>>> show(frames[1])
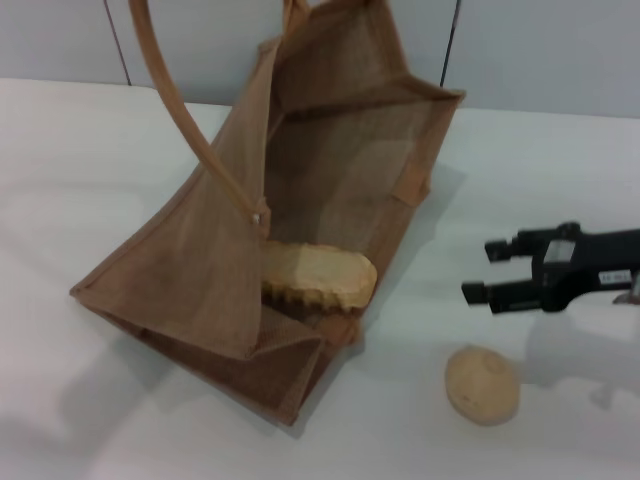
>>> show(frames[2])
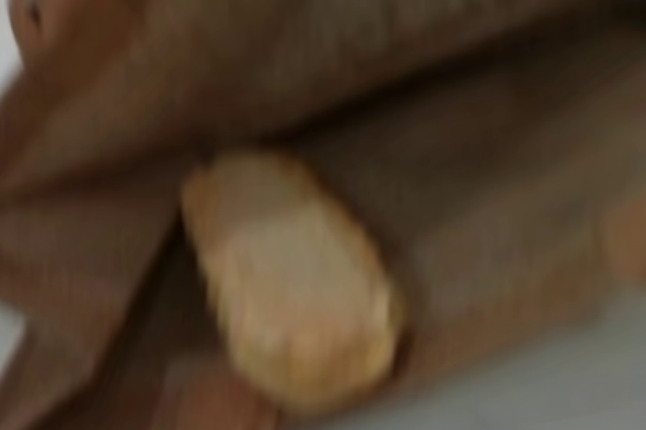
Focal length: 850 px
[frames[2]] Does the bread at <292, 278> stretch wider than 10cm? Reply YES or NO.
NO
